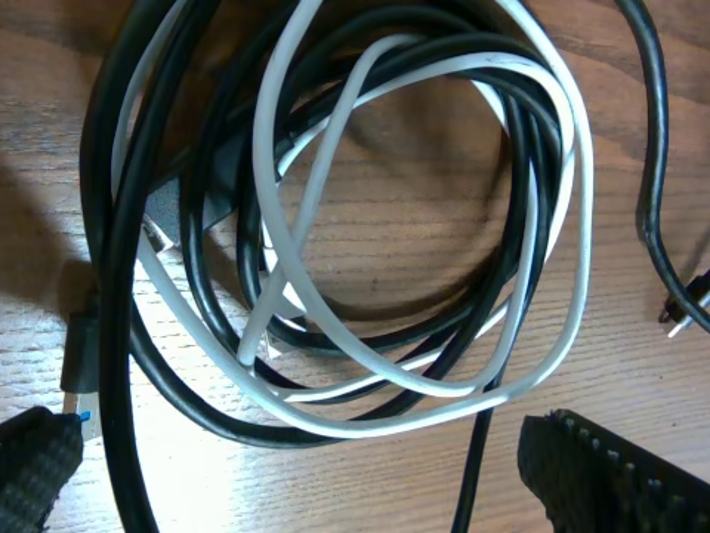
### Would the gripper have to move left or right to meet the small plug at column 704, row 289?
right

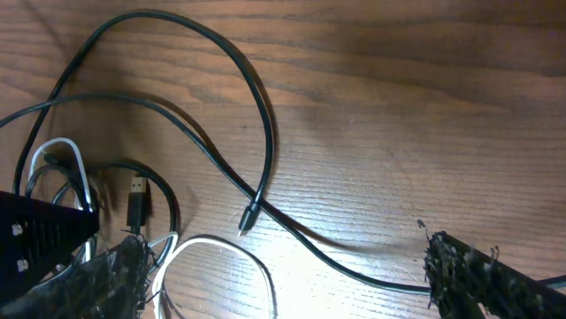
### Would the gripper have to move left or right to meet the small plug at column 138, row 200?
left

